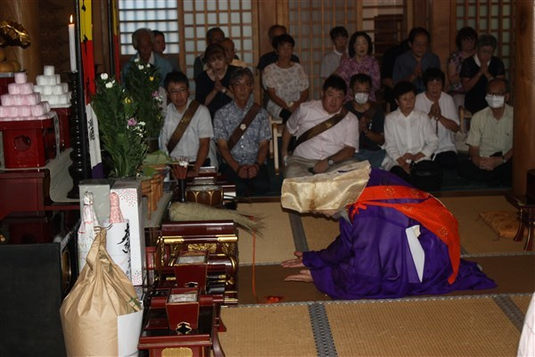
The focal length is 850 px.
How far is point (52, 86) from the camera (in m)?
4.37
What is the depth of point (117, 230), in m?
2.93
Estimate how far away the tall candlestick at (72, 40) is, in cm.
334.4
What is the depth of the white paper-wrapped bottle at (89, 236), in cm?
289.6
